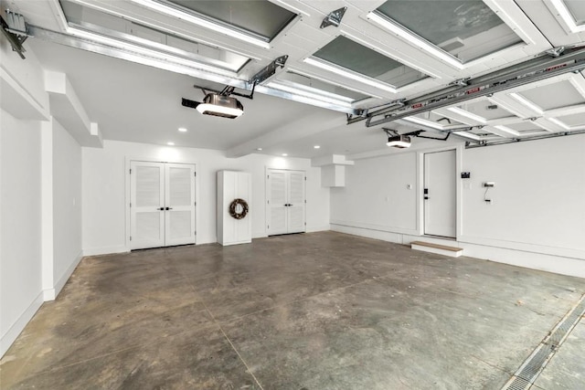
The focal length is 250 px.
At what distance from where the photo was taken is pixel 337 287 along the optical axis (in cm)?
360

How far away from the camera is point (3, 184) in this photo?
6.90 feet

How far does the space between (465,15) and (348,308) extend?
9.21 feet

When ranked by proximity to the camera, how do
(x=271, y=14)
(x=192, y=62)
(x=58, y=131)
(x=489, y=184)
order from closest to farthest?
(x=271, y=14)
(x=192, y=62)
(x=58, y=131)
(x=489, y=184)

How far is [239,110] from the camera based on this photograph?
2.62 m

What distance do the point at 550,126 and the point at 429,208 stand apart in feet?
9.16

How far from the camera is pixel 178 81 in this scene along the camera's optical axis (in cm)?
259

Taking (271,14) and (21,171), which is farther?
(21,171)

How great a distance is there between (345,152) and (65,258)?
6287 millimetres

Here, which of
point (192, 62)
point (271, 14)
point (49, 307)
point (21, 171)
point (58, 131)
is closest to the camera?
point (271, 14)

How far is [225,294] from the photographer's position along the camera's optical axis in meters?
3.33

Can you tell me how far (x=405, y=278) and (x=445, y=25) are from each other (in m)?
3.46

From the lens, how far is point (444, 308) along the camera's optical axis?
294 cm

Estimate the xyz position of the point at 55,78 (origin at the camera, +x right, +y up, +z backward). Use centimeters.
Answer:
(-230, 113, -246)

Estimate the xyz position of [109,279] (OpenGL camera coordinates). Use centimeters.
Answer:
(-281, -129, -390)

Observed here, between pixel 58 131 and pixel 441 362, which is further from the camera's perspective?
pixel 58 131

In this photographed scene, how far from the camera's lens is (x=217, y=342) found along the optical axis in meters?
2.27

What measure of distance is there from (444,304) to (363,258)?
2.15 meters

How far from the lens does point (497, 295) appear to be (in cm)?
331

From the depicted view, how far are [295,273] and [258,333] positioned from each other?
72.7 inches

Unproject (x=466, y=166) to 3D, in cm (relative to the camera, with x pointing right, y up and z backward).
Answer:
(364, 59, -531)

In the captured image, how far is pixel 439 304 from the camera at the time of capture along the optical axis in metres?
3.03

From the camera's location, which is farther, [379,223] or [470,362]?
[379,223]
